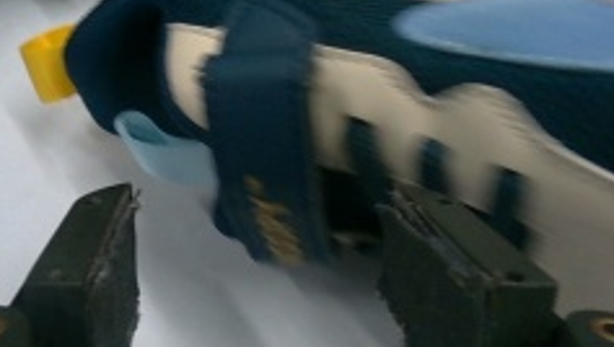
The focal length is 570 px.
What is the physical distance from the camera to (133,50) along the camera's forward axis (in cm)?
16.4

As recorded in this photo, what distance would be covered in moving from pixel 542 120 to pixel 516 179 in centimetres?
1.3

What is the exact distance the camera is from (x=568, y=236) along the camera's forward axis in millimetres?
127

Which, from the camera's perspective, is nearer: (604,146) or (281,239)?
(604,146)

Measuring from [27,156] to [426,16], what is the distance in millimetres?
144

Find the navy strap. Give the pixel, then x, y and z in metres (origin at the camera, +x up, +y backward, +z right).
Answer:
[260,128], at (0.010, -0.130, -0.011)

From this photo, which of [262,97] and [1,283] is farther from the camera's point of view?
[1,283]

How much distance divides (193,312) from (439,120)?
0.284 feet

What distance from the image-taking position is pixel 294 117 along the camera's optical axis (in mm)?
128

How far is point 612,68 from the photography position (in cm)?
12.1

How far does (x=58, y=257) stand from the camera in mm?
71

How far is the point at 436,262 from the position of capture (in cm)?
8.5

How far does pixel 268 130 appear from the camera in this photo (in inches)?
5.12

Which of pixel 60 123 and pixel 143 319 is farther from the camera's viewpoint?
pixel 60 123

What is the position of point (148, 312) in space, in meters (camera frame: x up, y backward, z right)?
(-0.041, -0.160, -0.047)

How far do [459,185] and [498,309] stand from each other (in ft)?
0.200

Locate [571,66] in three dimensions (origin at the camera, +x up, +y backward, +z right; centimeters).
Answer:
(2.1, -12.3, 5.2)

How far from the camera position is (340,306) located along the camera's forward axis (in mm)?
164
